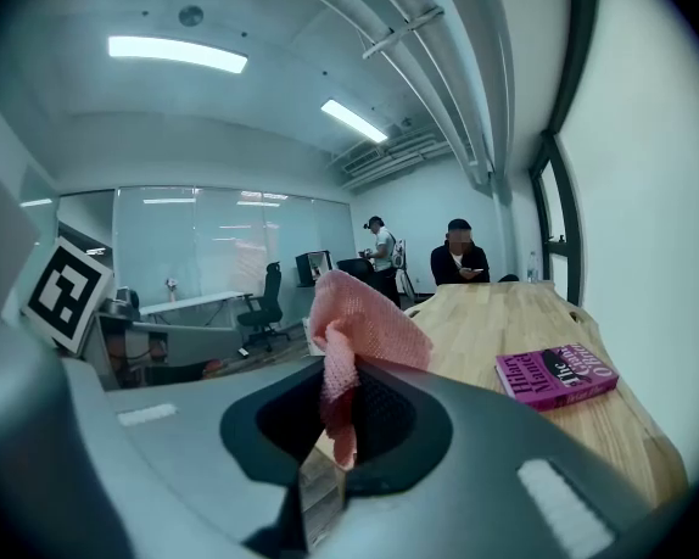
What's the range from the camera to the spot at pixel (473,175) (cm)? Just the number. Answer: 213.4
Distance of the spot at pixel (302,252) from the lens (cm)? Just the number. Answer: 331.0
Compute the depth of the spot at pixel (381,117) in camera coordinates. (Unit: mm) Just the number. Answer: 2327
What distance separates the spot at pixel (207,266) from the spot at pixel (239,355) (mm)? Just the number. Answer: 1285
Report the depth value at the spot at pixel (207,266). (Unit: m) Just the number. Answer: 2.141
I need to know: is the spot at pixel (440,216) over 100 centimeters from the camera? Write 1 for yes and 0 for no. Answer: 1
